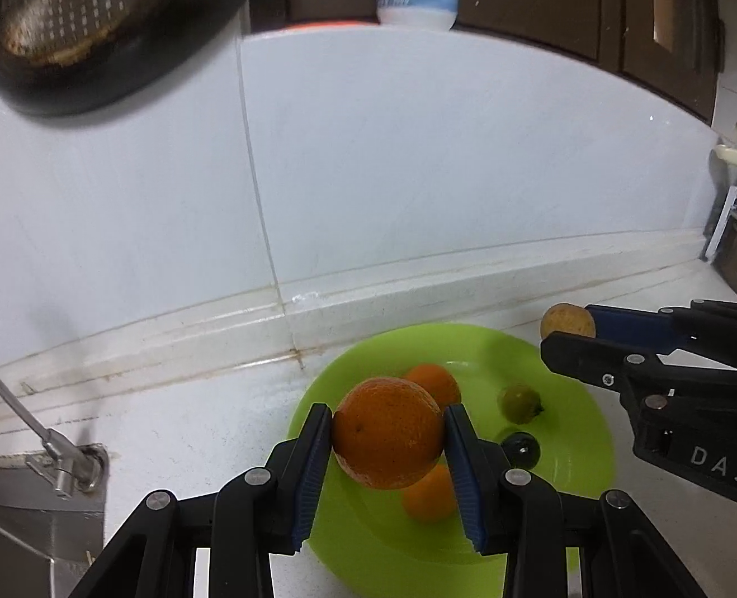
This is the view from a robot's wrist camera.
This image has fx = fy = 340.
range delta the point at (x=226, y=398) minus the point at (x=521, y=425) (cm) = 4.1
dist the point at (x=390, y=70) to the point at (x=324, y=80) (cm) = 4.3
the point at (x=324, y=80) observed depth (cm) = 18.3
nearer the camera, the point at (x=282, y=56) or the point at (x=164, y=228) = point at (x=282, y=56)
the point at (x=390, y=70) range from camera (cm) = 18.8
distance camera to the point at (x=387, y=28) (cm) = 16.9
